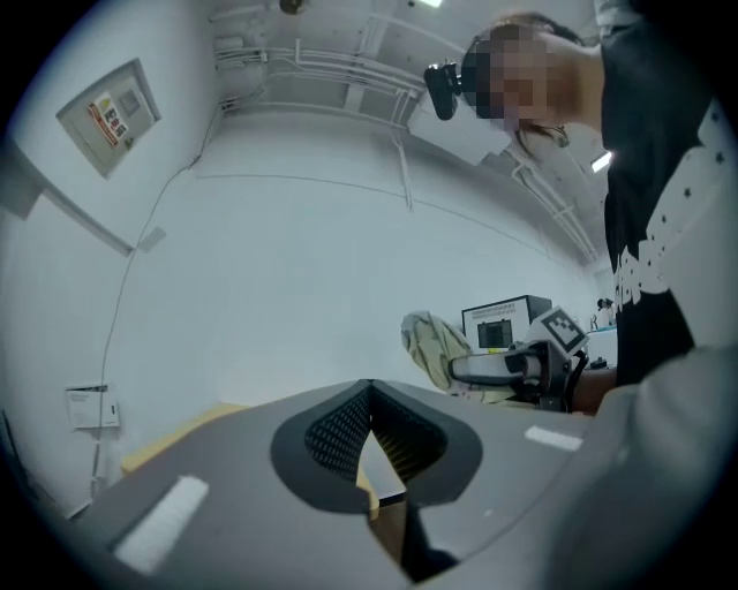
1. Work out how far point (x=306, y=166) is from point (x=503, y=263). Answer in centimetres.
188.2
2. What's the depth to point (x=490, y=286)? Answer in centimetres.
126.3
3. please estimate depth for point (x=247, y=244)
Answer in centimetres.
83.4
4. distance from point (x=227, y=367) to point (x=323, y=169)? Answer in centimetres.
137.4
